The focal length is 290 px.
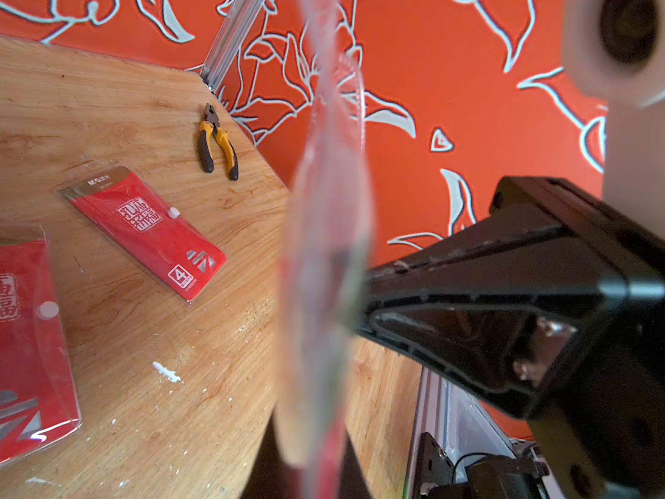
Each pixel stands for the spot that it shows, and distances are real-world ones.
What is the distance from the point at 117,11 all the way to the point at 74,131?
22.0cm

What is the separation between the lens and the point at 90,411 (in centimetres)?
20.2

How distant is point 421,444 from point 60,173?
55.8 centimetres

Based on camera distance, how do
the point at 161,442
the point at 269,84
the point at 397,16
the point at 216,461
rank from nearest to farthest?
1. the point at 161,442
2. the point at 216,461
3. the point at 397,16
4. the point at 269,84

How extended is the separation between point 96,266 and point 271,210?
283mm

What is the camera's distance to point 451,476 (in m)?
0.446

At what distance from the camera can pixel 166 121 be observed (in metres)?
0.427

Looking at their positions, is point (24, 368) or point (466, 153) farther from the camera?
point (466, 153)

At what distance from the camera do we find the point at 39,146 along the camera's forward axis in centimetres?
27.0

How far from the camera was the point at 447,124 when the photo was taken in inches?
20.44

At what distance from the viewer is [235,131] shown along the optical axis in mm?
555

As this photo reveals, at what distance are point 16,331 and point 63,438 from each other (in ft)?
0.255

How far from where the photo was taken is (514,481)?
1.105 feet

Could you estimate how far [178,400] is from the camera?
248mm

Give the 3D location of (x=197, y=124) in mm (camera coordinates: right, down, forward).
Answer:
(-234, -201, 478)

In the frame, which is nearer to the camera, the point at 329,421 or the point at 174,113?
the point at 329,421

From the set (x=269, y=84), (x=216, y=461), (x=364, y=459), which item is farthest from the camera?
(x=269, y=84)

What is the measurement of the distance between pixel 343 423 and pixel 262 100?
0.590 meters

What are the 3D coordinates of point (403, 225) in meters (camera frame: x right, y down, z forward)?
(0.139, -0.047, 0.598)

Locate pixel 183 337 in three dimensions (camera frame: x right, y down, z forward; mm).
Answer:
(-149, 82, 280)

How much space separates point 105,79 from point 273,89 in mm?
311

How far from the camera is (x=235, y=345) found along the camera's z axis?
1.040 ft
